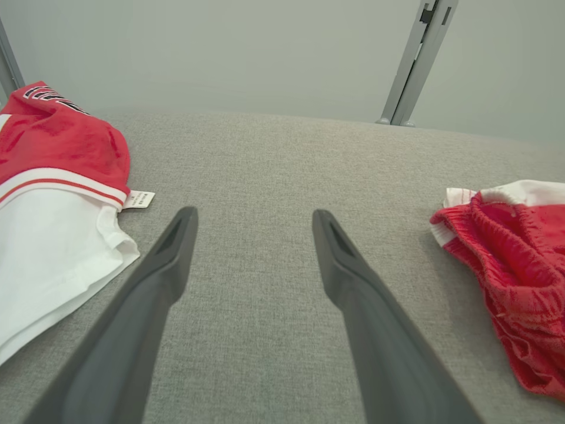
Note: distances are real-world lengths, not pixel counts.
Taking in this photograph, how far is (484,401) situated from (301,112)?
0.707 meters

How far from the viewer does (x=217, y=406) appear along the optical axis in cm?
14.3

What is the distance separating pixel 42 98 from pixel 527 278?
0.373 m

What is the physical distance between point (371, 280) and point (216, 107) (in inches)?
29.52

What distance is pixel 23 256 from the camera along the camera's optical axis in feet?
0.486

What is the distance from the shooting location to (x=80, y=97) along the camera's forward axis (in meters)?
0.702

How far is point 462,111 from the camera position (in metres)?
0.774

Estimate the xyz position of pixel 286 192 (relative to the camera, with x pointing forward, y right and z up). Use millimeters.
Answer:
(263, 3, 18)

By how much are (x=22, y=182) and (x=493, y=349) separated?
320 mm

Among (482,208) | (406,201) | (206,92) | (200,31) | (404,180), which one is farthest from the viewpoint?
(206,92)

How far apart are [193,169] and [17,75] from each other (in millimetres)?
788

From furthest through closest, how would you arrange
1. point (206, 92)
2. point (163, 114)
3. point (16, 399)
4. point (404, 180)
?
point (206, 92)
point (163, 114)
point (404, 180)
point (16, 399)

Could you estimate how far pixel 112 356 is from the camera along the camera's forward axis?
0.055 m

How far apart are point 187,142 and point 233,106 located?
47.5 centimetres

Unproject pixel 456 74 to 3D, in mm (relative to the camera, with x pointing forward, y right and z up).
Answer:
(714, 412, 328)

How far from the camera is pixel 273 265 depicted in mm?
204

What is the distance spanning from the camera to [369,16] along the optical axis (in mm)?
627

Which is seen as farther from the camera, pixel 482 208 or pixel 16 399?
pixel 482 208

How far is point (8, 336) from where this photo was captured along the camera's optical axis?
0.125 metres

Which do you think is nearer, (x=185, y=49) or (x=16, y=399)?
(x=16, y=399)

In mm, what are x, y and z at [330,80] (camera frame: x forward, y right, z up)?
(715, 117, 325)

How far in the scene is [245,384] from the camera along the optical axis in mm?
151

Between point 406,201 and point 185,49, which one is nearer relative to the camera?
point 406,201
